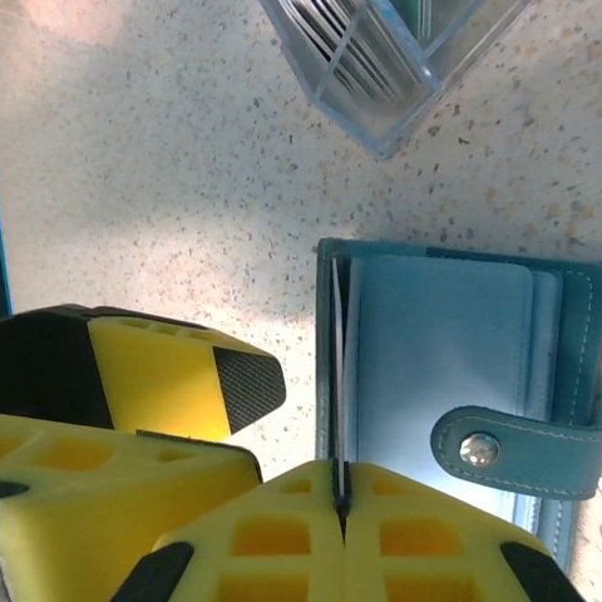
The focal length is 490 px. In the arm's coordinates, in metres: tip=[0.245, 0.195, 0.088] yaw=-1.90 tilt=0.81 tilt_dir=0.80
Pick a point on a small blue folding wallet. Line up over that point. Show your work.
Small blue folding wallet: at (465, 369)
Spot straight below the gripper: (472, 419)
Offset right in the picture ≈ -0.013 m
Offset up in the picture ≈ 0.007 m
Picture right, in the arm's axes = (cos(yaw), sin(yaw)) = (cos(-1.90), sin(-1.90)) = (-0.323, -0.946)
Picture up, in the arm's axes = (-sin(yaw), cos(yaw)) = (0.946, -0.323)
Move = offset right * picture right + offset up * picture up = -0.013 * (-0.323, -0.946) + 0.007 * (0.946, -0.323) = (0.011, 0.010) m
Goal = tip + move = (0.245, 0.195) + (0.011, 0.010) = (0.256, 0.205) m
Length of the move = sqrt(0.011^2 + 0.010^2) = 0.015 m
Lined up before the move (within 0.02 m)? 0.015 < 0.02, so yes
